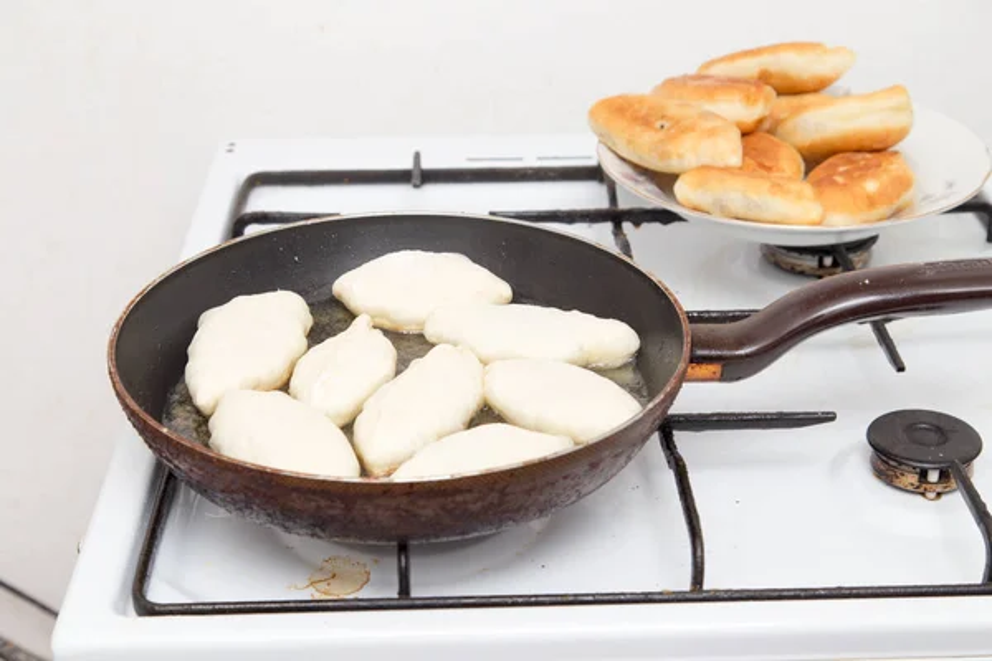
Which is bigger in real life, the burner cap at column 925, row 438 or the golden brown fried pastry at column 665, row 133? golden brown fried pastry
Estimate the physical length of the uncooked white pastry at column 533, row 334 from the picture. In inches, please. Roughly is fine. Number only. 4
